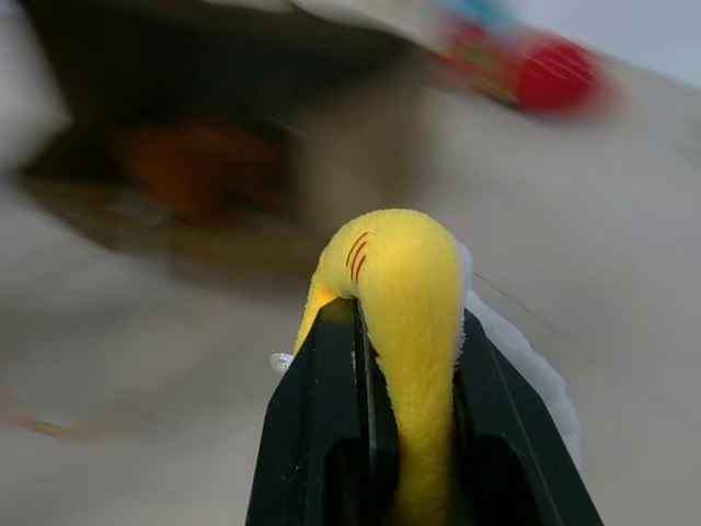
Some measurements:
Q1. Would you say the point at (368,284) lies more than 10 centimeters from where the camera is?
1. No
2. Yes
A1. 1.

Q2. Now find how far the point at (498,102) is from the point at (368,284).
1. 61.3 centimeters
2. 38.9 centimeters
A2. 2.

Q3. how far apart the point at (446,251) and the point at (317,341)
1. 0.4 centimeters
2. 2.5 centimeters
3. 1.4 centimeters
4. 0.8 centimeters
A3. 2.

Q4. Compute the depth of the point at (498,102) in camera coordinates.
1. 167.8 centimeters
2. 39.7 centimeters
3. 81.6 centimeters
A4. 2.

